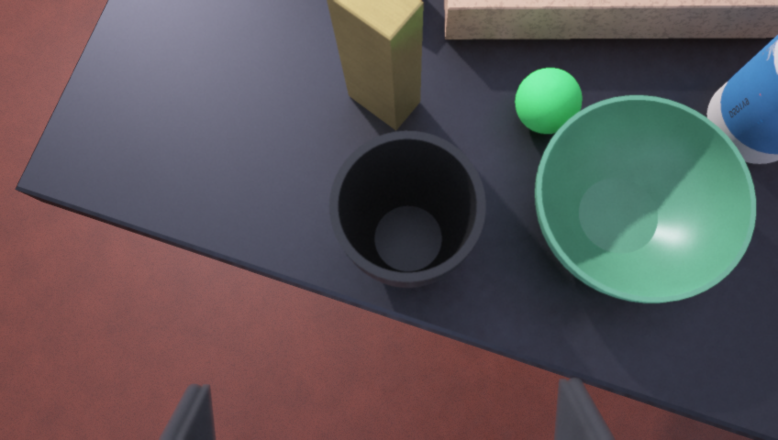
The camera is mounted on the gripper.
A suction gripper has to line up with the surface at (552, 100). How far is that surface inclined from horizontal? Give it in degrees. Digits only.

24

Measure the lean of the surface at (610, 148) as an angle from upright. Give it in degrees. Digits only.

50

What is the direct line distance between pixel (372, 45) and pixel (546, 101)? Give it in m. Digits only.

0.096

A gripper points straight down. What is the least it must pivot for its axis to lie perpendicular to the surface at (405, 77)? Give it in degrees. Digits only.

90

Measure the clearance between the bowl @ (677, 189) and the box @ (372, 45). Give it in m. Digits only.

0.072

